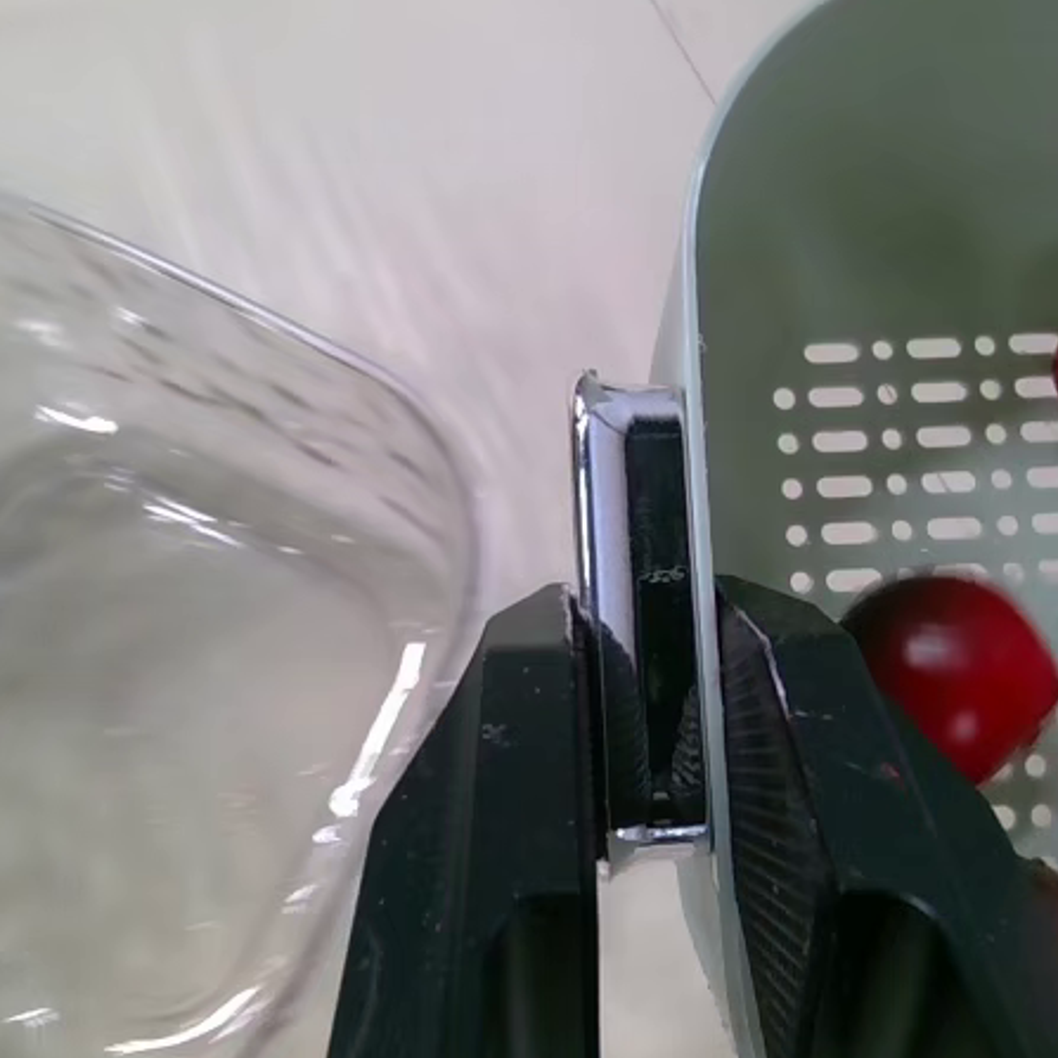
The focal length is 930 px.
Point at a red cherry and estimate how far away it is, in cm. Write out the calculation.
Location: (955, 654)
Opposite edges: (888, 586), (1034, 738)
Size in the image = √((1034 - 888)² + (738 - 586)²) = 211 px
Actual size ≈ 2.9 cm
Distance from the camera = focal length × actual size / size in the image = 930 × 2.9 / 211 = 12.8 cm
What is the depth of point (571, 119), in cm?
26.7
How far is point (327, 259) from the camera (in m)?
0.247
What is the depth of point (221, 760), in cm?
20.7
